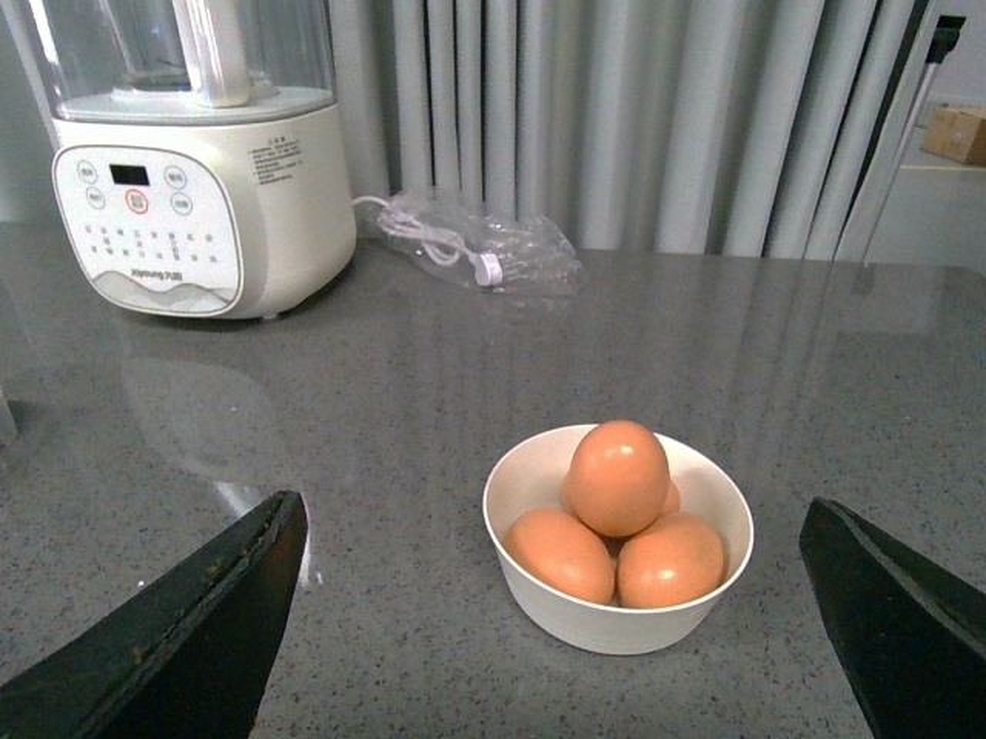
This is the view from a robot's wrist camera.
[INFO] fingertip plane to the white bowl seen at (526, 478): 16.3 centimeters
